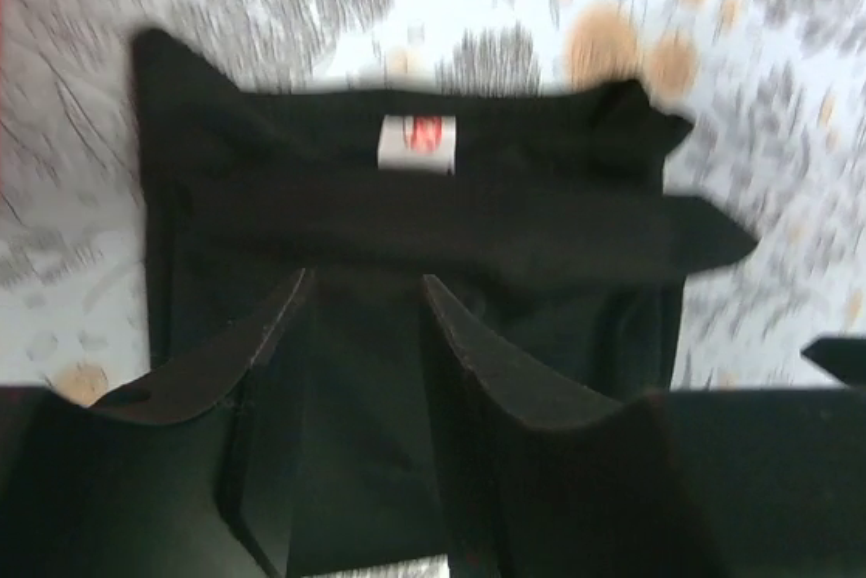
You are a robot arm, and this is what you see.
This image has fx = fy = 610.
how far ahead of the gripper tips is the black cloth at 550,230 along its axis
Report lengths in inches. 2.4 in
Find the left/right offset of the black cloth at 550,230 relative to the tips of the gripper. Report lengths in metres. 0.071 m to the right
